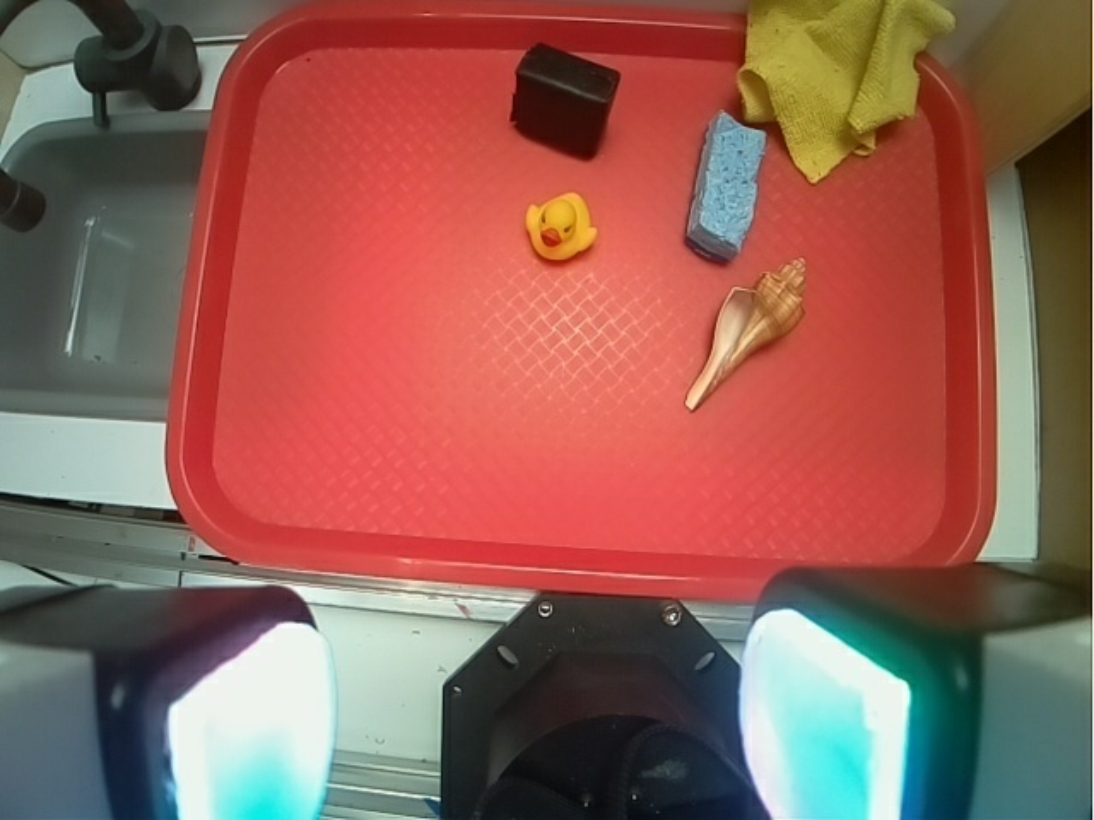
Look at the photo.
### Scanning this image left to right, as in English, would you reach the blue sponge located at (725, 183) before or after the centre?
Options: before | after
after

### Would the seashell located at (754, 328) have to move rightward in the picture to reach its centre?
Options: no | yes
no

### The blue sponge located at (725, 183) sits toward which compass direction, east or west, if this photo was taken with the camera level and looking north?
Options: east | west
east

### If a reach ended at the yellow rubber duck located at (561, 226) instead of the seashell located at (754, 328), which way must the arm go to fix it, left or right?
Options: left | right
right

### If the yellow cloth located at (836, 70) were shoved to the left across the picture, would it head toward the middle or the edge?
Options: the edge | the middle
the middle

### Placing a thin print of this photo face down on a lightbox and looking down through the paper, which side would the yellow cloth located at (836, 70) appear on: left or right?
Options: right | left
left

